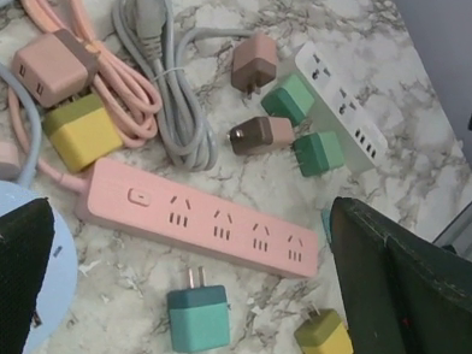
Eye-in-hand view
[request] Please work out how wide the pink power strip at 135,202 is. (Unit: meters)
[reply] 0.046 meters
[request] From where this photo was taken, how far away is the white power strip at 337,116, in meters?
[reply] 0.560 meters
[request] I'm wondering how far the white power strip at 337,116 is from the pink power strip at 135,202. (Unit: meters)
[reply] 0.271 meters
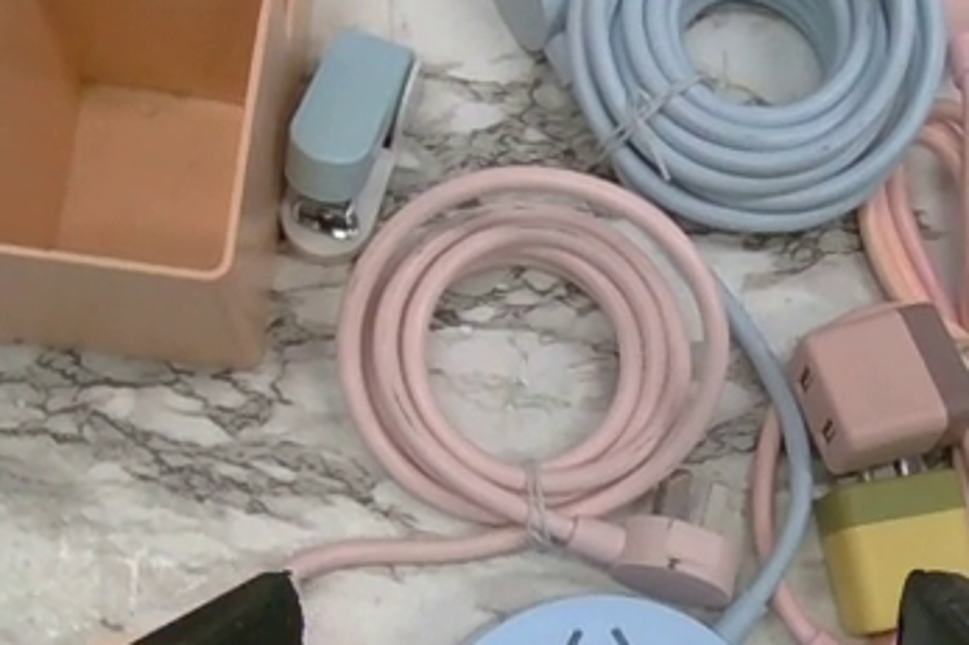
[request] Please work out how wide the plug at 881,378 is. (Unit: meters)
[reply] 0.048 meters
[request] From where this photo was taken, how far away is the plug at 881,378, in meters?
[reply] 0.355 meters
